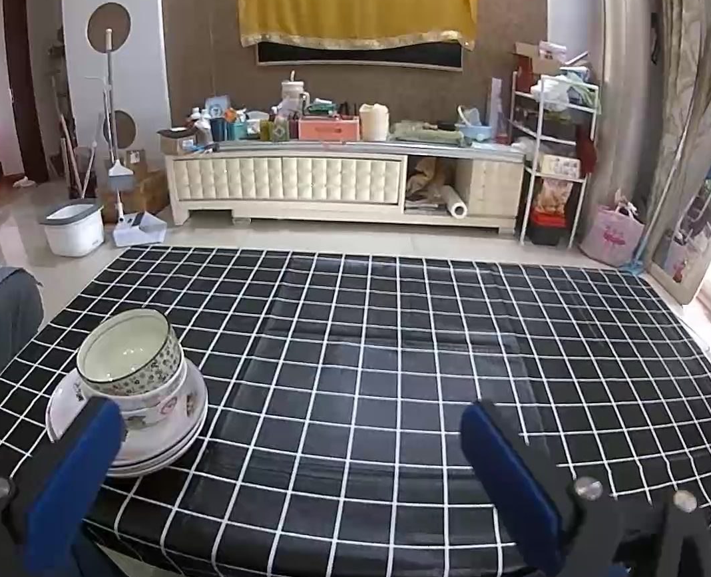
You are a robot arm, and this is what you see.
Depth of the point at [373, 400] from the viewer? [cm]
48.5 centimetres.

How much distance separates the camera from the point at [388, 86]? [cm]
197.9 centimetres.

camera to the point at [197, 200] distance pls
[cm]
195.1 centimetres.

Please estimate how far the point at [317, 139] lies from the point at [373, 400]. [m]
1.558 metres.

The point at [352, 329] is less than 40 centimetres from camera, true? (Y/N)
N.

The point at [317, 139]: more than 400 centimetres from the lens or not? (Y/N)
N.

